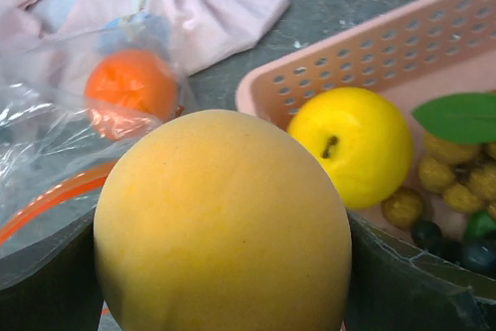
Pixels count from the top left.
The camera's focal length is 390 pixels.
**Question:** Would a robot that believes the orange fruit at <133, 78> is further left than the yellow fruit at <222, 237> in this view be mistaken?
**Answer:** no

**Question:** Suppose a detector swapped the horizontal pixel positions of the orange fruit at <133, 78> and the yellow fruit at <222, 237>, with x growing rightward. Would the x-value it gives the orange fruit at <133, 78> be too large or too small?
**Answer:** too large

